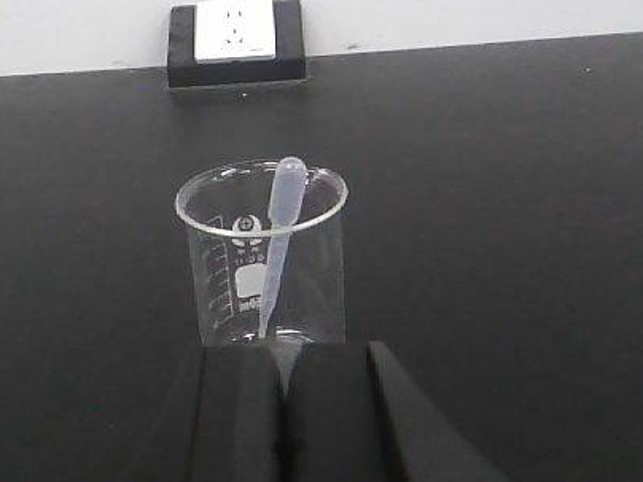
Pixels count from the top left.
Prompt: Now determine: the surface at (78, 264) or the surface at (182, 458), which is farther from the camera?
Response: the surface at (78, 264)

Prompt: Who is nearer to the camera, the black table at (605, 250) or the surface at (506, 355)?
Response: the surface at (506, 355)

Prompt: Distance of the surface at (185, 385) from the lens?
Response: approximately 10.3 cm

